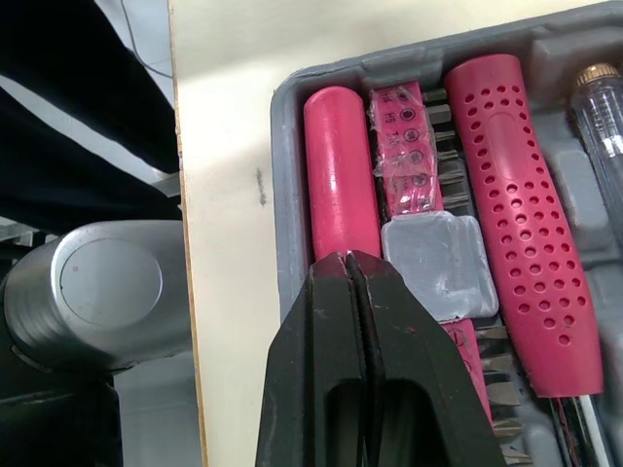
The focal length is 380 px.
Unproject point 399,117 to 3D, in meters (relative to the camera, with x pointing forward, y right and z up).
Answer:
(0.118, 0.027, 0.036)

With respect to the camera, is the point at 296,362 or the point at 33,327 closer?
the point at 296,362

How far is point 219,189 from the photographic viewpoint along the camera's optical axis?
14.4 cm

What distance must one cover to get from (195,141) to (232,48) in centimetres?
4.5

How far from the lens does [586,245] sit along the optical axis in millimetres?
104

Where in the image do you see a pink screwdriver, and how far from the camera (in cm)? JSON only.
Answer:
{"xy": [531, 234], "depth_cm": 10.2}

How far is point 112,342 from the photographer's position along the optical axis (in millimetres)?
233

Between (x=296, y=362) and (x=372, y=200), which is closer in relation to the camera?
(x=296, y=362)

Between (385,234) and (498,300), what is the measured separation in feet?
0.116

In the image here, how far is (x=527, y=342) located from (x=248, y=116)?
0.121 metres

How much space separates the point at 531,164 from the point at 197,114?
124mm

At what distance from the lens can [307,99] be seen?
125 mm

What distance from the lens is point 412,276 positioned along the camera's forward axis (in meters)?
0.104

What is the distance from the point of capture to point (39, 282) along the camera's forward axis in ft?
0.743

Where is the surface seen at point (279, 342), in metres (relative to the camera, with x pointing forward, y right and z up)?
(0.065, -0.006, -0.019)

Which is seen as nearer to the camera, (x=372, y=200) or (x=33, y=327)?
(x=372, y=200)

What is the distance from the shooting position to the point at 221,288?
0.132 m

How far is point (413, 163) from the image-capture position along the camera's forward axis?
112mm
